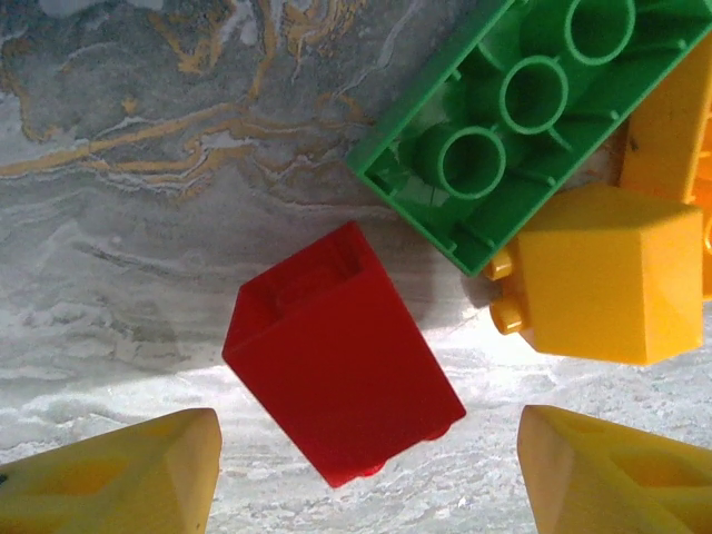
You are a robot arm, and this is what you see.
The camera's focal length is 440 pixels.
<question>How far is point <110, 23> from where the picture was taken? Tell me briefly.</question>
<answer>Close to 82 mm.</answer>
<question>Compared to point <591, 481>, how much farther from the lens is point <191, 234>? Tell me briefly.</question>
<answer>by 33 mm</answer>
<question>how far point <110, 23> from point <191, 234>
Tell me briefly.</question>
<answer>Roughly 43 mm.</answer>
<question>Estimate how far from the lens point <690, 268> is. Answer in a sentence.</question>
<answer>It's 83 mm away.</answer>
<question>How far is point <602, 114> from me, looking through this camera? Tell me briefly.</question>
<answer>Estimated at 80 mm.</answer>
